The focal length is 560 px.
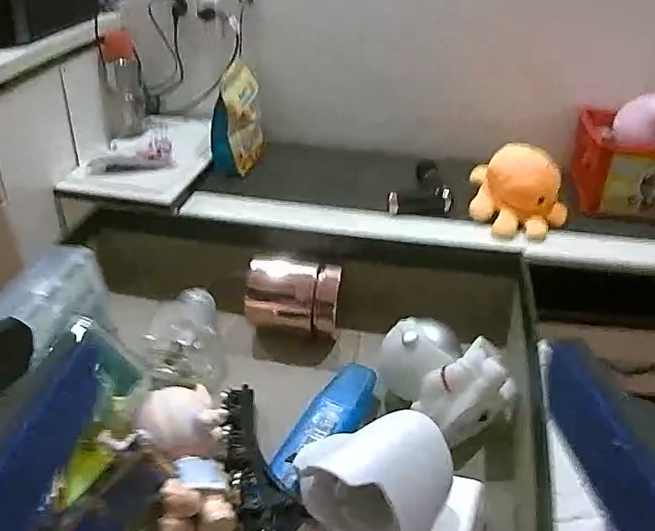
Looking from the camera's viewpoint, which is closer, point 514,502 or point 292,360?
point 514,502

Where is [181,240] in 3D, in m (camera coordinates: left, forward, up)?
(0.092, 0.345, 0.015)

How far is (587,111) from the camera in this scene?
3.611ft

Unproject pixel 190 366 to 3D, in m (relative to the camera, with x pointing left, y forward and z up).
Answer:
(0.073, 0.293, -0.056)

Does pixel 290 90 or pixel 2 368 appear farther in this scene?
pixel 290 90

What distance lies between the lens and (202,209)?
3.485 feet

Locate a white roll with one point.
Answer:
(384, 482)

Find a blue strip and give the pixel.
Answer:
[329, 423]

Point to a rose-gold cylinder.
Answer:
(293, 296)

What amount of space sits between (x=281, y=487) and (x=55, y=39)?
110.9 centimetres

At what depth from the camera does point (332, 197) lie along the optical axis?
110.3 cm

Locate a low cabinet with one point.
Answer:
(465, 228)

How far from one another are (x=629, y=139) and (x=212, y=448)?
1.043 metres

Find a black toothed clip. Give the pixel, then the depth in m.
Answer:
(248, 455), 0.234 m

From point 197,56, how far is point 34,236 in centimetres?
56.5

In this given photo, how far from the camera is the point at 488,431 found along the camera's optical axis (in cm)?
26.8

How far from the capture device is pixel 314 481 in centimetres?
19.6

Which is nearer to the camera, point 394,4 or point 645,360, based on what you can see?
point 645,360

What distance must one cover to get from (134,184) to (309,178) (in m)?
0.364

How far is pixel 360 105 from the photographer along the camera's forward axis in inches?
48.71

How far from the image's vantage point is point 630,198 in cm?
100.2

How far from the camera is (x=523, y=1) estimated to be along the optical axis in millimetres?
1024

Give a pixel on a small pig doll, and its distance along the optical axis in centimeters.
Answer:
(184, 437), 22.6 centimeters
